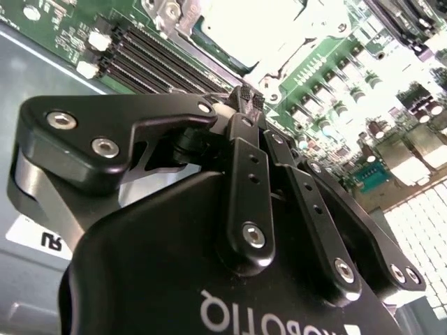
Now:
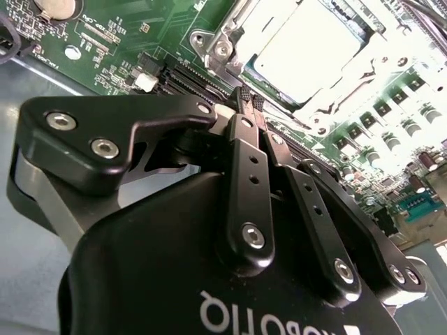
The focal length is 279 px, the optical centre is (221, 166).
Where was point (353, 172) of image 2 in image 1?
[308, 140]
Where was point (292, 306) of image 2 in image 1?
on the gripper
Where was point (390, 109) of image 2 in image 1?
[335, 75]
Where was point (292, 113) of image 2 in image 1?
[242, 78]
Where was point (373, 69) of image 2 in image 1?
[315, 34]
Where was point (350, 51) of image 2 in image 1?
[290, 15]
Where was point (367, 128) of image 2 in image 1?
[315, 94]
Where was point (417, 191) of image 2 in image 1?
[368, 160]
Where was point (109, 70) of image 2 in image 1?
[68, 32]
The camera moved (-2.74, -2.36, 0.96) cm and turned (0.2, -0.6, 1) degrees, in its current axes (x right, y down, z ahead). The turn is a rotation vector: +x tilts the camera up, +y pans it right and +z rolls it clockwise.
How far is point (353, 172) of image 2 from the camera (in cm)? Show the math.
Match in image 1: (308, 140)
Lens distortion: small
Without the rotation = (308, 140) rotated by (-0.2, 0.6, -1) degrees = (311, 139)
Parallax in x = 311 - 353 = -42 px
Pixels from centre = 311 - 221 = 90 px
Depth = (focal length * move right - pixels from centre * move ahead) / parallax = (279 * (-2.74) - 90 * 0.96) / (-42) = (-764.46 - 86.4) / (-42) = -850.86 / (-42) = 20.3 cm
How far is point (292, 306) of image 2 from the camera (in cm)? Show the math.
Match in image 1: it moves with the camera, so can't triangulate
Estimated depth ≈ 6.8 cm
